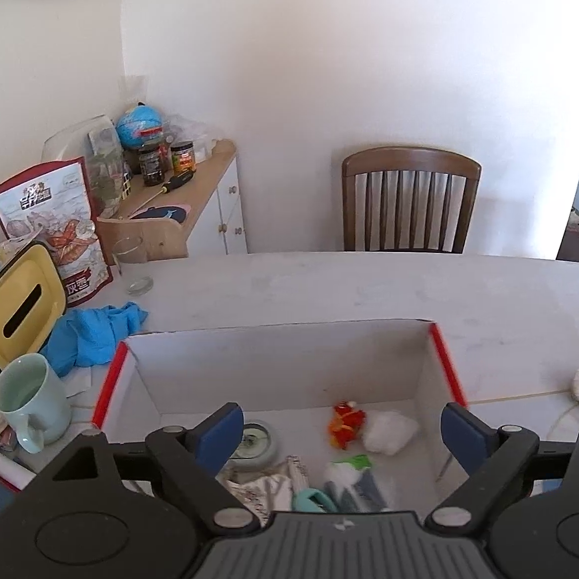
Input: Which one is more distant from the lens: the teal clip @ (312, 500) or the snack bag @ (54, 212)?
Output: the snack bag
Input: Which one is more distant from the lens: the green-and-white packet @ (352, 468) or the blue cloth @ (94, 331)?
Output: the blue cloth
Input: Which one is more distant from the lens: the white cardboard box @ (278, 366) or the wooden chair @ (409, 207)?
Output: the wooden chair
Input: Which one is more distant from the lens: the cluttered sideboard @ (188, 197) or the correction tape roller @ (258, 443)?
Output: the cluttered sideboard
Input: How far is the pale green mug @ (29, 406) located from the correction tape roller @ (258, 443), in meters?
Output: 0.244 meters
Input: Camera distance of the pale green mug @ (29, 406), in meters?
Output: 0.265 meters
